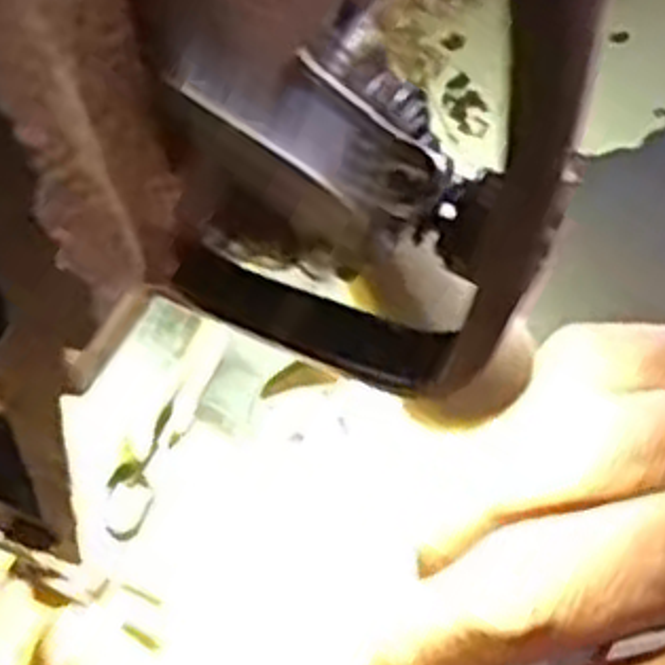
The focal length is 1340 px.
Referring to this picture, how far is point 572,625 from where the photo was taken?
199mm

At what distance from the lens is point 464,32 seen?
0.315 m

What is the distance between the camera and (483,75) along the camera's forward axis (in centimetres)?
31.0

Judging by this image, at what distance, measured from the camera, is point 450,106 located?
30.5 centimetres

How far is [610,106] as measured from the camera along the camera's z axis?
0.990 feet

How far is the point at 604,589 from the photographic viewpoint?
7.79 inches

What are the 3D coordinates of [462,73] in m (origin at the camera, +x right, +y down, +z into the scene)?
(0.030, -0.061, 0.309)

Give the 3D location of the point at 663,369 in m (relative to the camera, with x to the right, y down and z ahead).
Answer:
(0.056, 0.006, 0.224)

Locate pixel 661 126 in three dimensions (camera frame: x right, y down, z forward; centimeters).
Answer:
(7.6, -4.7, 30.0)

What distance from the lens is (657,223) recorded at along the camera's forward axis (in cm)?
29.4

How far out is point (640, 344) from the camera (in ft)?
0.752

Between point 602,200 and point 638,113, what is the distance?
0.024 m

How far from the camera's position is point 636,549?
0.197 meters
